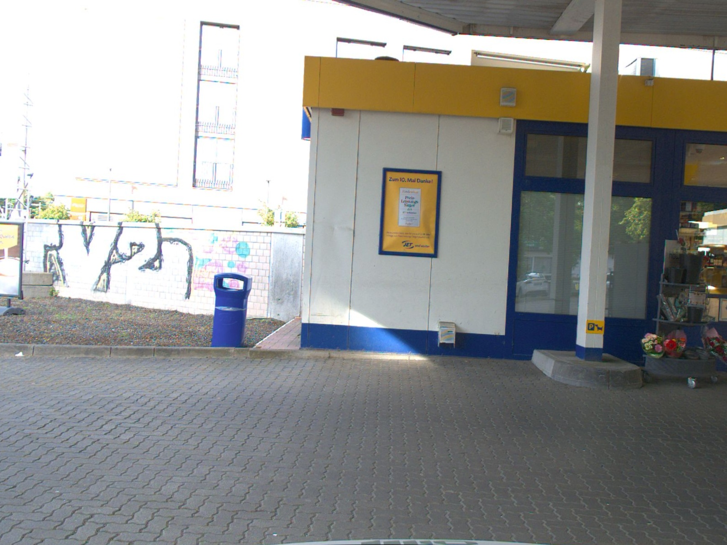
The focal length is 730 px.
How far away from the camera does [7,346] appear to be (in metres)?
9.50

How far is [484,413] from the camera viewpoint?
21.7 ft

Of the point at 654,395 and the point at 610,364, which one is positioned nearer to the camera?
the point at 654,395

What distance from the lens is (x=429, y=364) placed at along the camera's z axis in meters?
8.85

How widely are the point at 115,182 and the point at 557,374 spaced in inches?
1354

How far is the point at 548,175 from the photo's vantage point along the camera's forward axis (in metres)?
9.30

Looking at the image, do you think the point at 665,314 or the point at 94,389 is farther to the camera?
the point at 665,314

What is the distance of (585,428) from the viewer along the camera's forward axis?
6.23 m

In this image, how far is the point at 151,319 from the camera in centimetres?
1339

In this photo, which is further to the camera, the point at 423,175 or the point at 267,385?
the point at 423,175

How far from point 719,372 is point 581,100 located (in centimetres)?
348

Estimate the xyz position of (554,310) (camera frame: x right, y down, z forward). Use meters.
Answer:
(2.43, 0.46, 9.29)

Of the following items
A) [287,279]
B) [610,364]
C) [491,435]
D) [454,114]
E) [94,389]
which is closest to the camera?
[491,435]

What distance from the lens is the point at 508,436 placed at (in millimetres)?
6040

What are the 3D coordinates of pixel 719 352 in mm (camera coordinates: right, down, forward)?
(3971, 850, 8115)

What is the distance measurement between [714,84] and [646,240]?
3128 mm

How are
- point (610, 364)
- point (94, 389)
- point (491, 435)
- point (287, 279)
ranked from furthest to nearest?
point (287, 279) > point (610, 364) > point (94, 389) > point (491, 435)

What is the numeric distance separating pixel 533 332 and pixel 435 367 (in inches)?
57.0

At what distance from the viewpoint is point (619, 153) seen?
30.2ft

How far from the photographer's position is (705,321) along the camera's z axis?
27.2 feet

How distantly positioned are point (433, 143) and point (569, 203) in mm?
1883

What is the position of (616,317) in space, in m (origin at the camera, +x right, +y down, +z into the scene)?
(3.20, 0.55, 9.23)

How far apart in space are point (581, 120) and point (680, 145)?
4.34 ft
